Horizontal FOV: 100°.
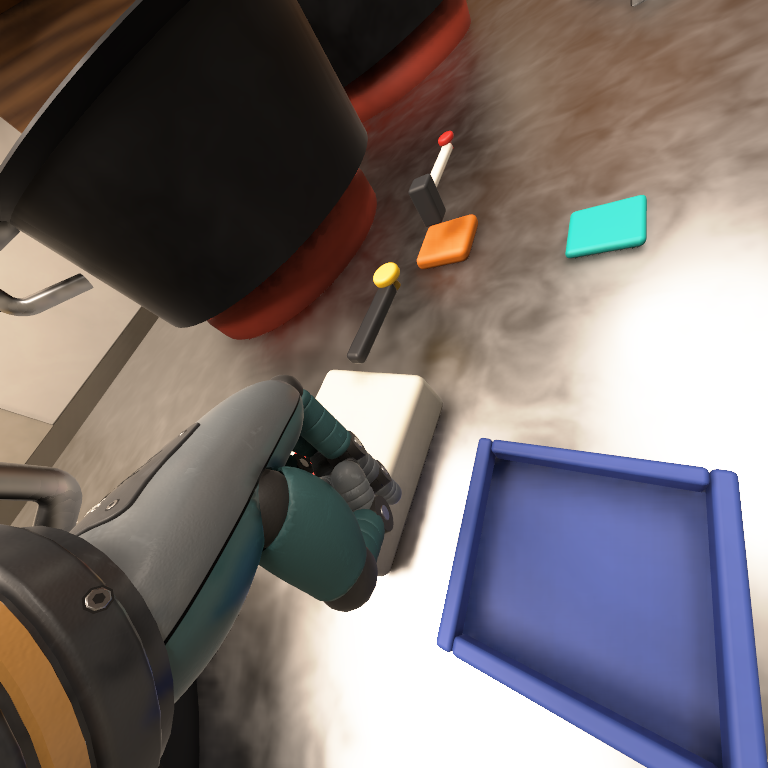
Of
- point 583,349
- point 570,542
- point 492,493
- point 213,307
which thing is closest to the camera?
point 570,542

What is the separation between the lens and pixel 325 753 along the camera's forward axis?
8.67 inches

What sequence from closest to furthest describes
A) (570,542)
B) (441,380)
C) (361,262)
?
(570,542), (441,380), (361,262)

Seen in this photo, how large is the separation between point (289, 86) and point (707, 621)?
1.928 feet

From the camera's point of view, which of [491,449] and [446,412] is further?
[446,412]

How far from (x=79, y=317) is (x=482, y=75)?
1289 mm

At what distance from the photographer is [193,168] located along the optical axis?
35.4 centimetres

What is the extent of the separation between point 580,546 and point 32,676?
233 mm

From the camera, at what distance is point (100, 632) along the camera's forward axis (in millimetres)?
47

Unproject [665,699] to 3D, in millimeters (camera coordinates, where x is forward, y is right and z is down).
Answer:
(151, 133, 149)

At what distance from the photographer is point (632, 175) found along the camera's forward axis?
0.325 m

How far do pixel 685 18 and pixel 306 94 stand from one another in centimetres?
48.5

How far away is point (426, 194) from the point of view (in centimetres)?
35.2

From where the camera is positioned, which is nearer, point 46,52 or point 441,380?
point 441,380

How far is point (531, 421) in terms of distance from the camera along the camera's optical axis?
0.257 meters

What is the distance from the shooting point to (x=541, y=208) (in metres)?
0.370

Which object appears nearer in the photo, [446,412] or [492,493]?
[492,493]

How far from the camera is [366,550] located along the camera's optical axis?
114mm

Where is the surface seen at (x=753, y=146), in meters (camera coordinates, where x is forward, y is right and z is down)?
(0.273, 0.316, -0.203)

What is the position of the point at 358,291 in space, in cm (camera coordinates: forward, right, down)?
(48.7, -3.9, -14.1)

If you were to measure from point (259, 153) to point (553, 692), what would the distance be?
0.527 m

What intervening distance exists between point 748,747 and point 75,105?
0.596m

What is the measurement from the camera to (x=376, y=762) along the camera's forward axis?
204 millimetres
